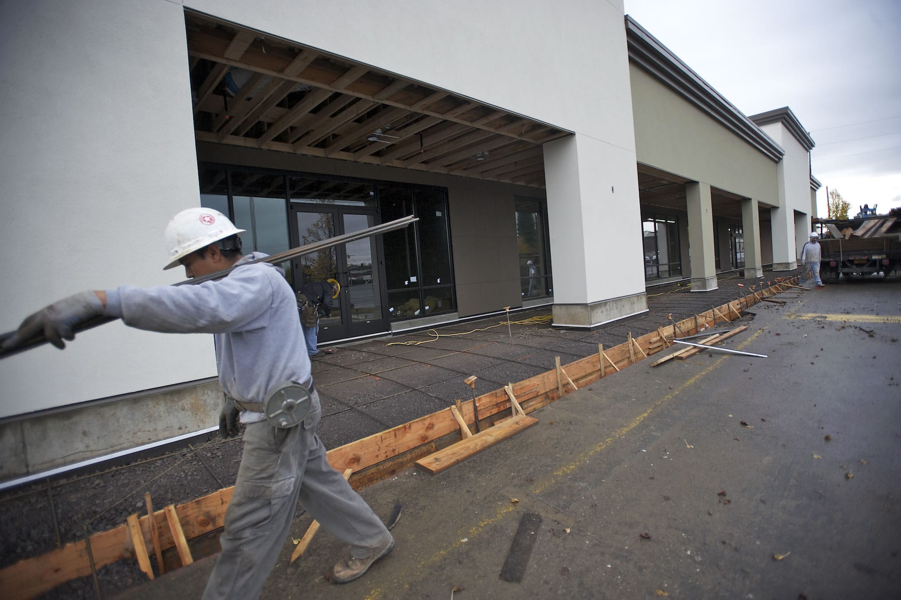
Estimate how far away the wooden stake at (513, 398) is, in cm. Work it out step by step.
Opposite edges: (507, 385), (521, 415)
Actual size ≈ 39.0 cm
Size in the image = √((521 − 507)² + (415 − 385)²) = 33 px
Focal length ≈ 420 px
Distance from the camera = focal length × actual size ÷ size in the image = 420 × 39.0 ÷ 33 = 496.4 cm
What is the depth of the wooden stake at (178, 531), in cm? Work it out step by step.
Opposite edges: (168, 505), (188, 564)
Actual size ≈ 40.0 cm
Size in the image = √((188 − 168)² + (564 − 505)²) = 62 px
Distance from the camera = focal length × actual size ÷ size in the image = 420 × 40.0 ÷ 62 = 271.0 cm
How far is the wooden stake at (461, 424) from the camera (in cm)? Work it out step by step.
Opposite edges: (454, 405), (467, 437)
Actual size ≈ 37.3 cm
Size in the image = √((467 − 454)² + (437 − 405)²) = 35 px
Distance from the camera = focal length × actual size ÷ size in the image = 420 × 37.3 ÷ 35 = 447.6 cm
